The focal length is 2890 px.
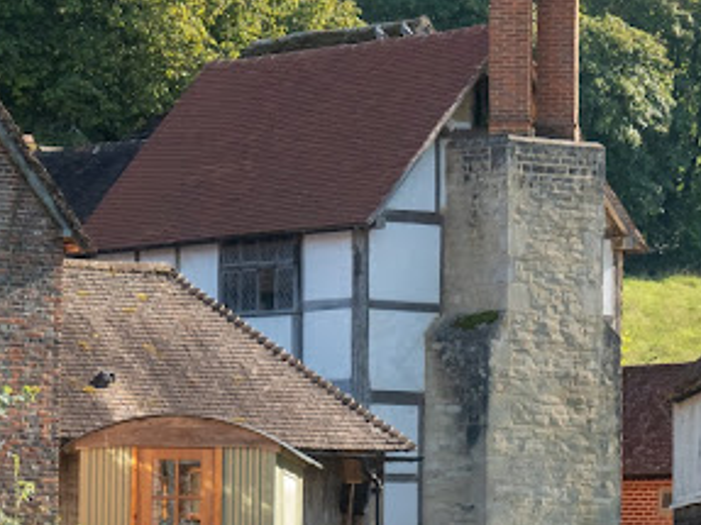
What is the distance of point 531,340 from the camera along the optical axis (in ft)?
142

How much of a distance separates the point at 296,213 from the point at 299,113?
357 cm

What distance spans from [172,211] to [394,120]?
179 inches

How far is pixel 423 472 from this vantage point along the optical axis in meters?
43.8

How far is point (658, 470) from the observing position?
52.4 meters

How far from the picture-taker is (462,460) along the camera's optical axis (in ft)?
143

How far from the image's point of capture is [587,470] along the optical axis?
4371 cm

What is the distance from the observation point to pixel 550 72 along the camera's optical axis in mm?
43935

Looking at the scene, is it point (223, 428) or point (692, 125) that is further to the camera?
point (692, 125)

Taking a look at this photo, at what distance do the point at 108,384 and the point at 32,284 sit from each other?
9.80 ft

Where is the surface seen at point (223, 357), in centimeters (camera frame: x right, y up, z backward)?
(-159, -119, -3631)

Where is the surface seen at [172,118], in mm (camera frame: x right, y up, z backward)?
(-3066, 2476, -50111)

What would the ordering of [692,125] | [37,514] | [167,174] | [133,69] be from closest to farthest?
[37,514]
[167,174]
[133,69]
[692,125]

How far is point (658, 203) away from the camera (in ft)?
245

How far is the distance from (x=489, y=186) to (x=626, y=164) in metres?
30.4

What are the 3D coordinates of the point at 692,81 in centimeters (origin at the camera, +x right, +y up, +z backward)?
(915, 484, -7745)

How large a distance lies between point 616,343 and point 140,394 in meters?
11.9

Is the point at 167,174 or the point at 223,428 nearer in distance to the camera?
the point at 223,428

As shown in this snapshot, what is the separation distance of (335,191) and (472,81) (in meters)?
2.72

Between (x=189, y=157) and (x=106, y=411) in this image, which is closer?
(x=106, y=411)

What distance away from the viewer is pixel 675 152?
246 feet

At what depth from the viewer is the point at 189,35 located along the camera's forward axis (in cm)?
6395

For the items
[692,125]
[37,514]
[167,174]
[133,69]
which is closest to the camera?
[37,514]
